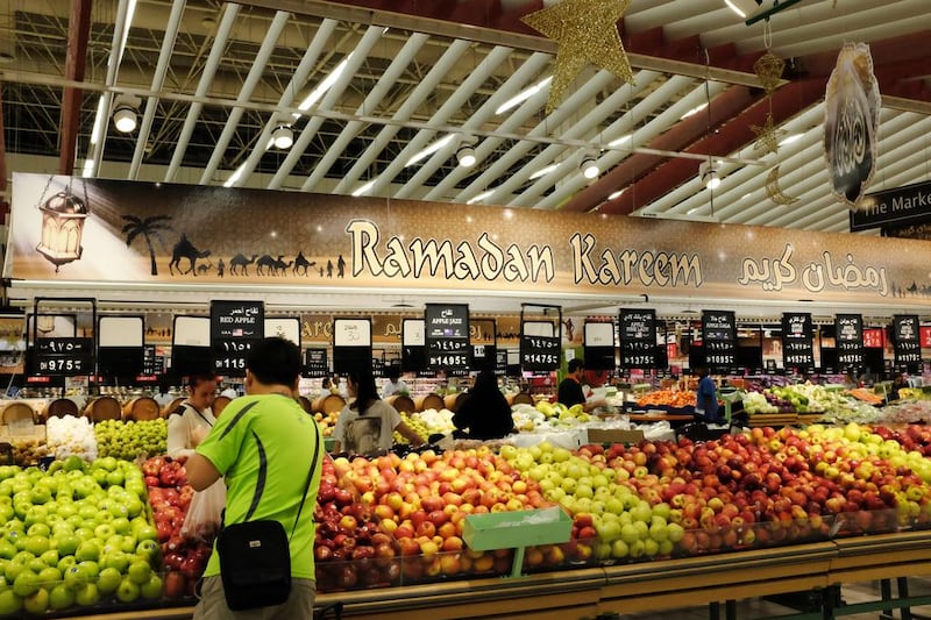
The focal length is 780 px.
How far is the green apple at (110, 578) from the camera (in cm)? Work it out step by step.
Edges: (109, 567), (109, 593)
Physical size ≈ 10.4 cm
Size in pixels = 593 − 567 = 26 px
Depth = focal length × physical size ÷ size in pixels = 780 × 10.4 ÷ 26 = 312.0 cm
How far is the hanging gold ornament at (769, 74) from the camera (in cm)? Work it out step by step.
Edges: (768, 51), (769, 93)
Physical size ≈ 32.9 cm
Size in pixels = √((769 − 768)² + (93 − 51)²) = 42 px
Depth = focal length × physical size ÷ size in pixels = 780 × 32.9 ÷ 42 = 611.0 cm
